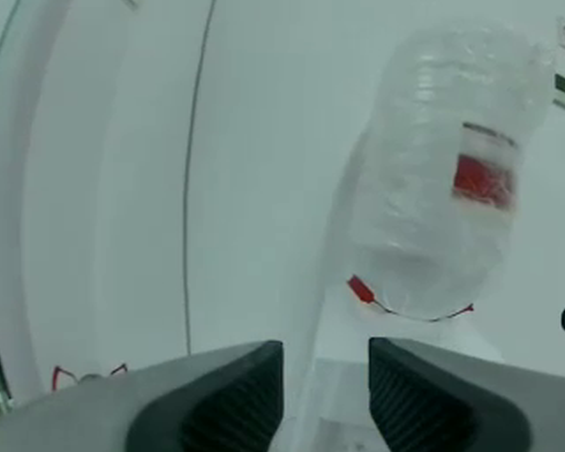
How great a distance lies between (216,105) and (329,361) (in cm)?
56.7

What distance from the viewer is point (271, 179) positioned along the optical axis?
1.910ft

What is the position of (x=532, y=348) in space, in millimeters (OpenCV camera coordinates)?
(668, 356, 501)

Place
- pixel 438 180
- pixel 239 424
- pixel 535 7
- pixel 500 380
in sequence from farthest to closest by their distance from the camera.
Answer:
pixel 535 7 → pixel 438 180 → pixel 239 424 → pixel 500 380

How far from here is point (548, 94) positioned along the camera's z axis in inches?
9.54

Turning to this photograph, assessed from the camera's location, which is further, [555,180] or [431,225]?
[555,180]

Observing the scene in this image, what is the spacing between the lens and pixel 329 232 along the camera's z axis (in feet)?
1.878

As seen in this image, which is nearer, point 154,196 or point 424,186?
point 424,186

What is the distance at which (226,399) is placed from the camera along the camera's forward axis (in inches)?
2.97

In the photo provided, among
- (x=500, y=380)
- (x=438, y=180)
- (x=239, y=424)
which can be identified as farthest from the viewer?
(x=438, y=180)

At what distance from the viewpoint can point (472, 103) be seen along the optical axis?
0.274m

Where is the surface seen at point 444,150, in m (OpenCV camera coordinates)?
(0.206, -0.098, 0.294)

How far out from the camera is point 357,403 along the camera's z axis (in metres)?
0.308

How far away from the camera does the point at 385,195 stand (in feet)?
1.156

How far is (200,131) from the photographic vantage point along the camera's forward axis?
598 mm

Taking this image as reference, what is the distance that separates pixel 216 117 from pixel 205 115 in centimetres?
2.7

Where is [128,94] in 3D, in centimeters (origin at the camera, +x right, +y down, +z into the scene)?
(-41.1, -33.2, 61.8)

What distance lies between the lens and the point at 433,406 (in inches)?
2.51

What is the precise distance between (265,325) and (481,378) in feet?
1.965

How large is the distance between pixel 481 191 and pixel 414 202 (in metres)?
0.090

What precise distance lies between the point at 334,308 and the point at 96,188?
2.195ft

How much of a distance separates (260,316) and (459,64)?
2.067ft

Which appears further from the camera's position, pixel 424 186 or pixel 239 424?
pixel 424 186
